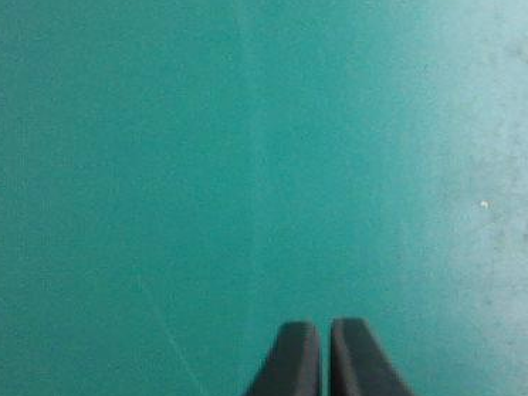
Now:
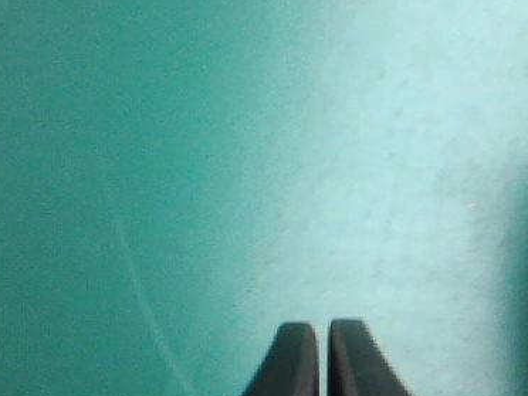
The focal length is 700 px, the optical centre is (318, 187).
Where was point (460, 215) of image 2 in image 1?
[473, 216]
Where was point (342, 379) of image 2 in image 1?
on the gripper
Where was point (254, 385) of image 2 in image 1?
on the gripper
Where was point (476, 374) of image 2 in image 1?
out of view
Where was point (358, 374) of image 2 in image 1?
on the gripper
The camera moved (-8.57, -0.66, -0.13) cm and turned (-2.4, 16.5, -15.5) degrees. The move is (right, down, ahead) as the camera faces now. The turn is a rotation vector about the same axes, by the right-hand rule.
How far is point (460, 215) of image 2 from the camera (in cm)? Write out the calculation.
Same point in image 1: (473, 216)
Lens distortion: small
Without the rotation = (473, 216) rotated by (2.4, -16.5, 15.5) degrees = (262, 199)
Disparity in x = 262 - 460 = -198 px
Pixels from centre = 262 - 318 = -56 px
Depth = (focal length · move right - pixels from centre · move ahead) / disparity = (700 · (-8.57) - (-56) · (-0.13)) / (-198) = (-5999 - 7.28) / (-198) = -6006.28 / (-198) = 30.3 cm
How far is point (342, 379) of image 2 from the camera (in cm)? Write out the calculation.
Same point in image 1: it moves with the camera, so can't triangulate
Depth ≈ 9.5 cm
